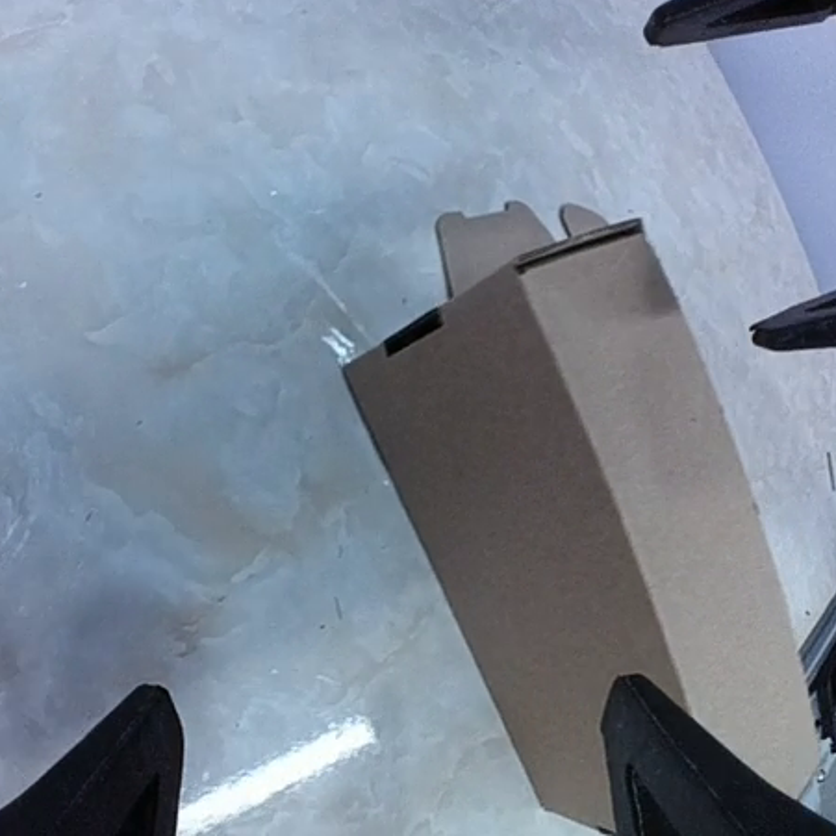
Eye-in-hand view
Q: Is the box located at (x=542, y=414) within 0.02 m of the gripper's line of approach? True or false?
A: false
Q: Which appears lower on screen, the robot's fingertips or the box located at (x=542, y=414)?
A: In the picture, the robot's fingertips appear lower than the box located at (x=542, y=414).
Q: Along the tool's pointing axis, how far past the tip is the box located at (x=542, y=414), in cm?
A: About 6.4 cm, forward only.
